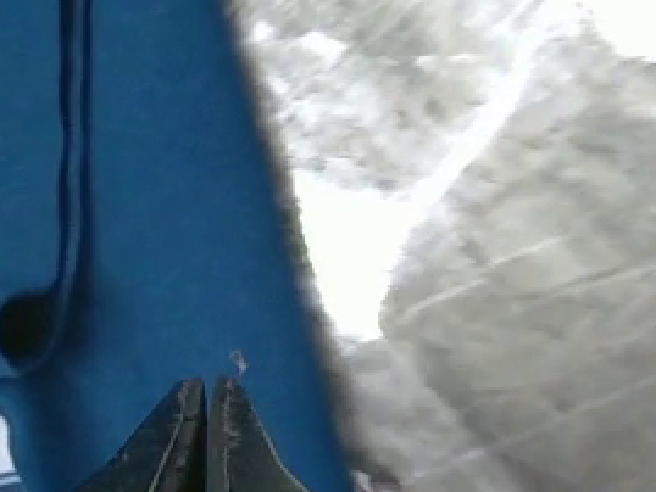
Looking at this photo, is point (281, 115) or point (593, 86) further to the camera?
point (281, 115)

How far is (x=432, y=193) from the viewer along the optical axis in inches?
6.85

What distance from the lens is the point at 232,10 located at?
0.184 metres

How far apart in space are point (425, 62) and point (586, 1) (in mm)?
28

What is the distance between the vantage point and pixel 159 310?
0.633 ft

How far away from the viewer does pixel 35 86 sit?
19.3cm

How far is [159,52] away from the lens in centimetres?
18.4

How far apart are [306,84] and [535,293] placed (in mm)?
57

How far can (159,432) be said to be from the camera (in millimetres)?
117

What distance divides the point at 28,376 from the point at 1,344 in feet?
0.034

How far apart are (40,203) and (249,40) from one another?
0.183ft

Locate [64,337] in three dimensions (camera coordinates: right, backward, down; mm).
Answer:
(-56, -201, 20)

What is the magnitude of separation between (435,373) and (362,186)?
37mm

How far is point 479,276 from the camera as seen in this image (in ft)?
0.566

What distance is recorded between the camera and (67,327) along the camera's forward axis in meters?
0.201

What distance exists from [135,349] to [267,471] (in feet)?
0.324

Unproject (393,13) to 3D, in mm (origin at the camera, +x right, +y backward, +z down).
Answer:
(11, -173, -41)

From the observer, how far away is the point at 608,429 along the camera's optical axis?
0.167 m

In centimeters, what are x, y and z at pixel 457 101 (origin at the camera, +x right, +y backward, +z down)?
(2.2, -17.0, -2.5)

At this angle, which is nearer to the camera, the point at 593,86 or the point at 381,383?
the point at 593,86
